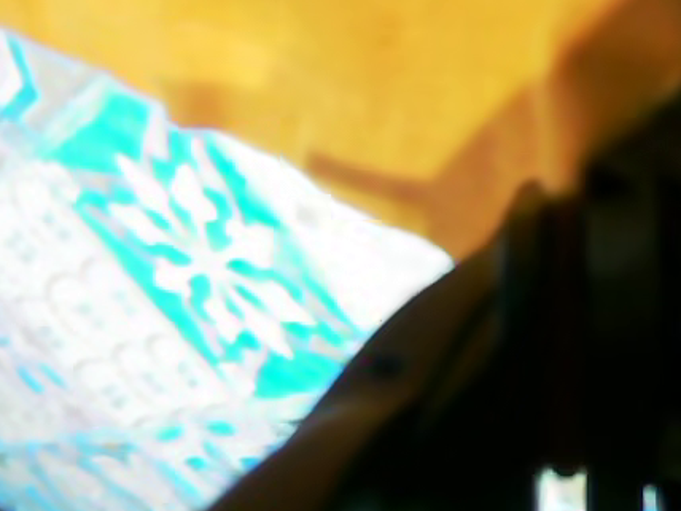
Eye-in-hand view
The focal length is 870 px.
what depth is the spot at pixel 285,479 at Roughly 7.2 cm.
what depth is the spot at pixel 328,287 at Roughly 20.4 cm.
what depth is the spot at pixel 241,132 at Roughly 17.3 cm.
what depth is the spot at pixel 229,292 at Roughly 23.7 cm.
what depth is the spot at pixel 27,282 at Roughly 32.6 cm.
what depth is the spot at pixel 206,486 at Roughly 34.7 cm.
